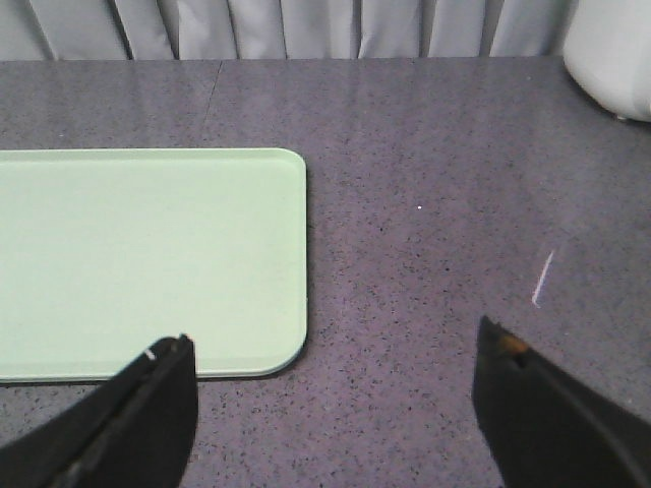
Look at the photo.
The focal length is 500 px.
Now determine: the surface at (215, 100) or the light green tray at (141, 263), which is farther from the camera?
=> the surface at (215, 100)
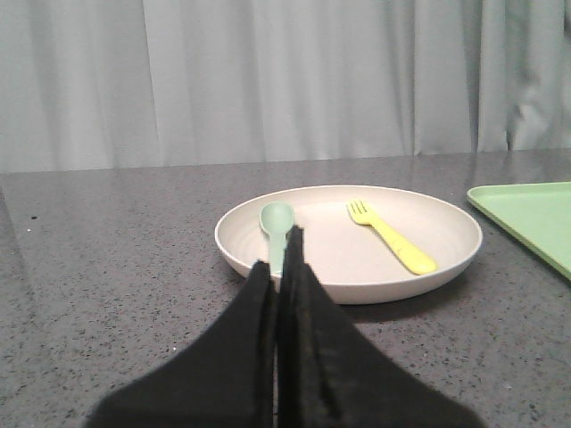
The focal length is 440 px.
Now determine: the yellow fork at (393, 237) or the surface at (342, 191), which is farther from the camera?
=> the surface at (342, 191)
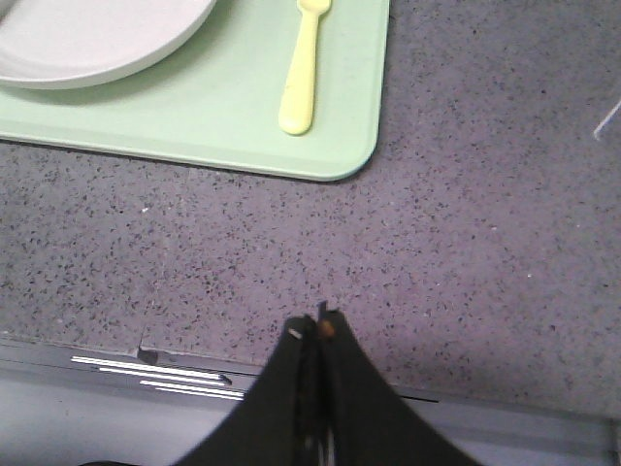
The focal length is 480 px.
Now determine: the surface at (188, 290) or the tray at (243, 126), which is farther from the camera?
=> the tray at (243, 126)
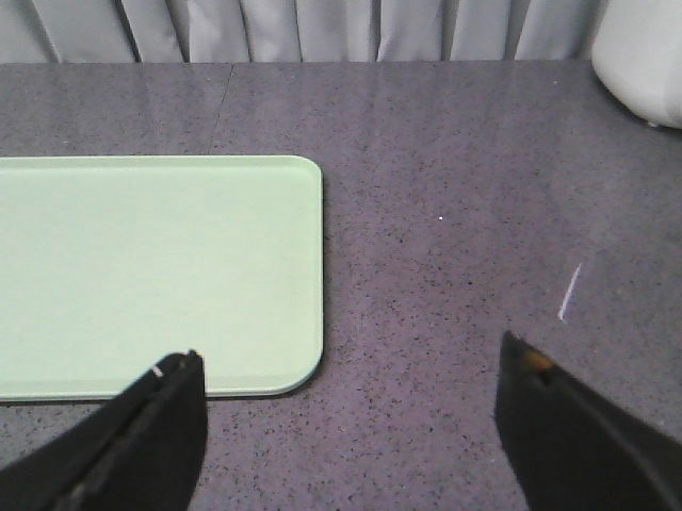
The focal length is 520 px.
Now determine: the tray at (149, 270) or the surface at (230, 467), which is farther from the camera?
=> the tray at (149, 270)
